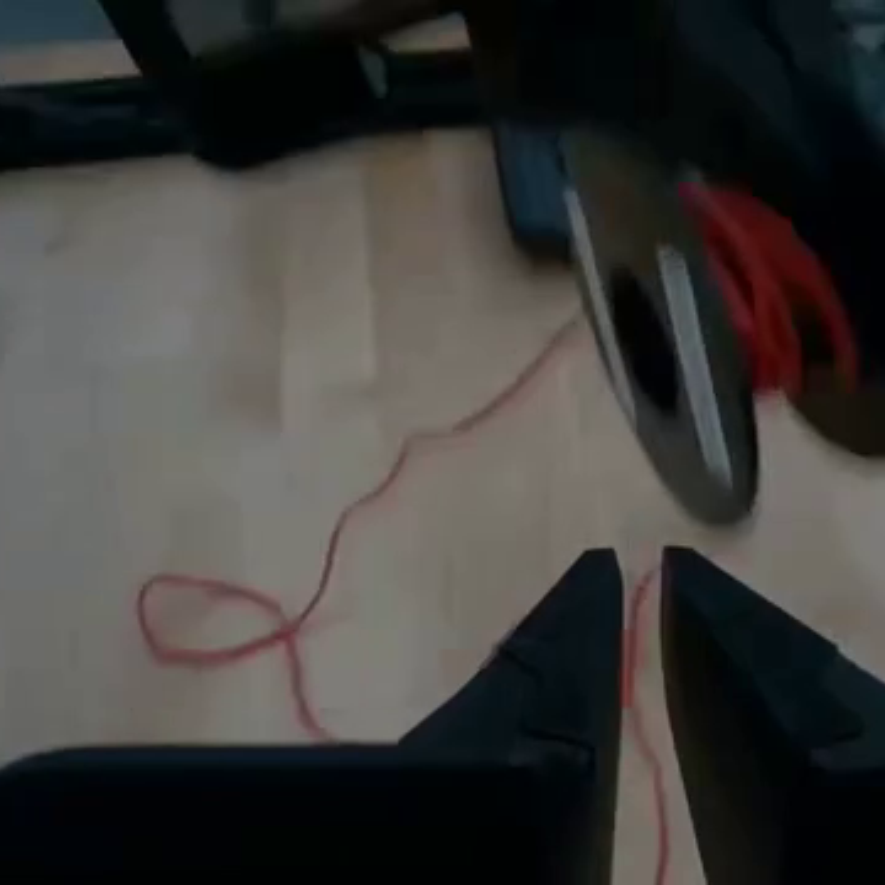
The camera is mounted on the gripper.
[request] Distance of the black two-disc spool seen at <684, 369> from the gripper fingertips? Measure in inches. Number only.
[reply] 1.3
